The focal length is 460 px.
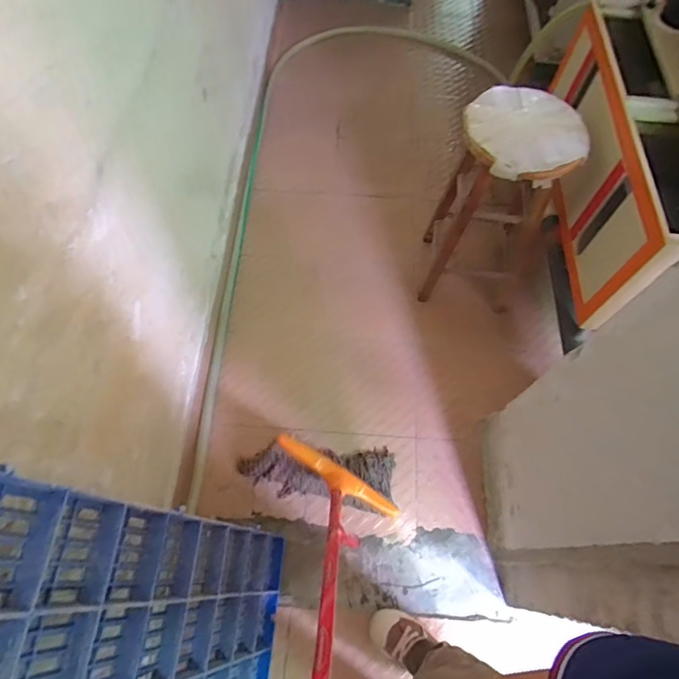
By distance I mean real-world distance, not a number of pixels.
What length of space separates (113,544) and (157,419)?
1.571ft

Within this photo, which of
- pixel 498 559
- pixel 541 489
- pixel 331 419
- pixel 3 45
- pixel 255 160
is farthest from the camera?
pixel 255 160

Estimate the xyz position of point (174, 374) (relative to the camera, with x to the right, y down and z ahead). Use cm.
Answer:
(-42.0, 9.0, 117.1)

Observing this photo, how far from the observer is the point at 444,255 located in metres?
1.276

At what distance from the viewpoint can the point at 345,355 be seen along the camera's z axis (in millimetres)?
1471

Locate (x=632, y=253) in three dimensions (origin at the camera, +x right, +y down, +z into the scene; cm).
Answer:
(58.8, -17.3, 92.2)

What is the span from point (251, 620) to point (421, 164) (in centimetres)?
161.3

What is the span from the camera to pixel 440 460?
1.295 meters

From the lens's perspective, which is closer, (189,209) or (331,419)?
(189,209)

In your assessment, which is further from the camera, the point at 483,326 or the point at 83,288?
the point at 483,326

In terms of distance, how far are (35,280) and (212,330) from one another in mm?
795

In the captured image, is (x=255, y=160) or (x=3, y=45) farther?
(x=255, y=160)

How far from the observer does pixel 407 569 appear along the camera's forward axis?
3.888ft

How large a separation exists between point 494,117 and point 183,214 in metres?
0.772

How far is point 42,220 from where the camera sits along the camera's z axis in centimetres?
61.2

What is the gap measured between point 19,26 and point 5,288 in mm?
315

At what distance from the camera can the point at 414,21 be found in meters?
2.168

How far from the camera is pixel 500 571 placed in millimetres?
1168

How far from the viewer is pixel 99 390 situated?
0.800 metres

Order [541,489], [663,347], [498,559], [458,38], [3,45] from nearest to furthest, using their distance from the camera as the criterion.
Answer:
[3,45], [663,347], [541,489], [498,559], [458,38]

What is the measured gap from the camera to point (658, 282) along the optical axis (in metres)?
0.656

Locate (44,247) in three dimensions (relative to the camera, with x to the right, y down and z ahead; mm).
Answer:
(-399, -125, 622)

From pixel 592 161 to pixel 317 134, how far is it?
1062 millimetres
